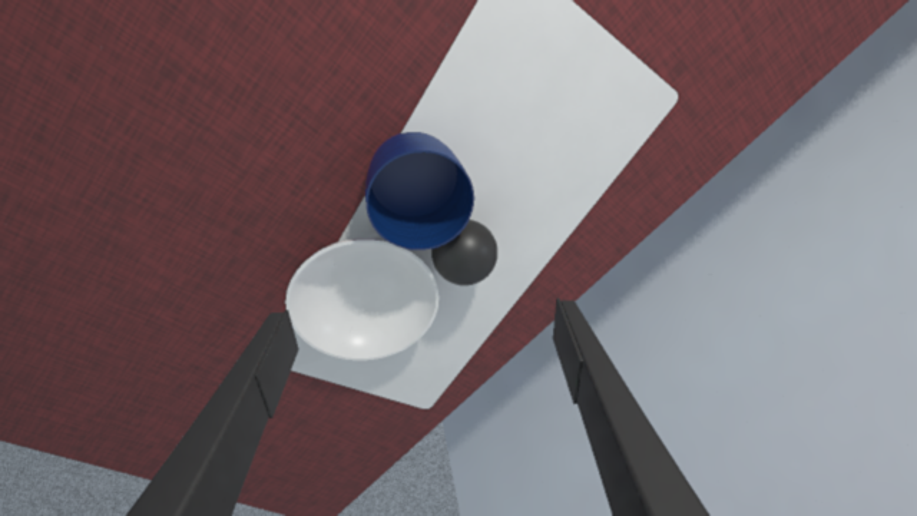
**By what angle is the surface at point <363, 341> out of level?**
54 degrees

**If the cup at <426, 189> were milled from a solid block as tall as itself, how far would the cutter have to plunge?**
5.8 cm

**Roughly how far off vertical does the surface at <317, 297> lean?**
53 degrees

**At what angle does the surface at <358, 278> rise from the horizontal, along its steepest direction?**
0 degrees

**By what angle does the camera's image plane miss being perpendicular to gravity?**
34 degrees

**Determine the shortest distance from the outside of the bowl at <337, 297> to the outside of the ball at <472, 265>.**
0.5 cm

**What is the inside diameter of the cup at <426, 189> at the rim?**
8.9 cm

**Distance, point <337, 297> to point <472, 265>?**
16.0 cm

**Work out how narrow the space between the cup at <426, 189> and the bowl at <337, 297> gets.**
1.1 cm

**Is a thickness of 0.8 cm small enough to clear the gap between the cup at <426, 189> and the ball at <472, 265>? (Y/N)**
N

